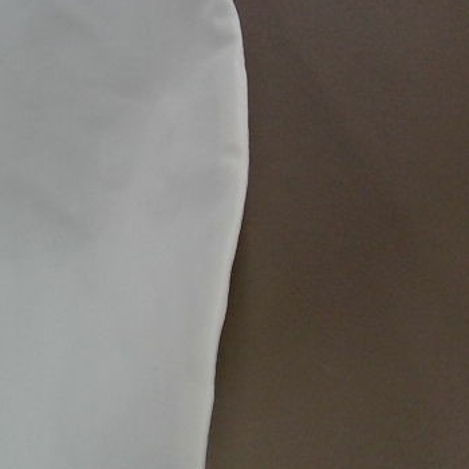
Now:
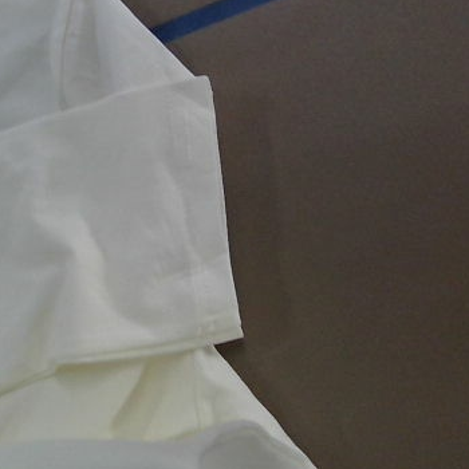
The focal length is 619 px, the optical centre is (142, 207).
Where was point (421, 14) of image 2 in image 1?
out of view
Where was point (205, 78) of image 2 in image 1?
out of view
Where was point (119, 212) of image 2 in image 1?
out of view
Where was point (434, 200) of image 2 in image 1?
out of view
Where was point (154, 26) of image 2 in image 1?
out of view
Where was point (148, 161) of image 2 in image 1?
out of view
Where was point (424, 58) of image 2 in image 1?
out of view
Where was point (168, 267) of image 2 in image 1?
out of view
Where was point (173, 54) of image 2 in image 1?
out of view
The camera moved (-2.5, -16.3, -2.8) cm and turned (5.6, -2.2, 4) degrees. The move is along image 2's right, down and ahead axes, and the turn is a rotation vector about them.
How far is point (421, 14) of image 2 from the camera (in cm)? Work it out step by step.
In image 1: out of view, so can't triangulate
Depth by eye ≈ 27.7 cm
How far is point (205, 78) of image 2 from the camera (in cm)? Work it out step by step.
In image 1: out of view, so can't triangulate
Depth by eye ≈ 29.8 cm
